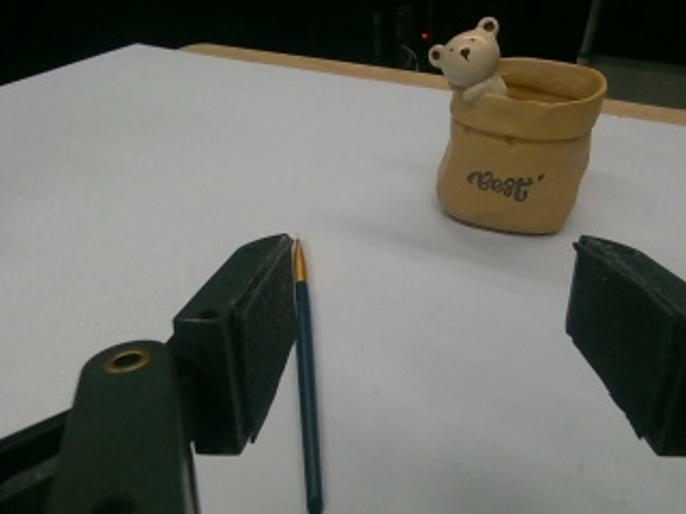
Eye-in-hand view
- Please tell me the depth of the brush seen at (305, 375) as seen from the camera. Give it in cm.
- 19.1 centimetres
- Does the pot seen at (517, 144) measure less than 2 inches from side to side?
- no
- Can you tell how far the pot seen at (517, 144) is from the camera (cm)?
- 22.8 centimetres
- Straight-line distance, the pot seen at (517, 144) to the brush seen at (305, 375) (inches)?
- 5.8 inches
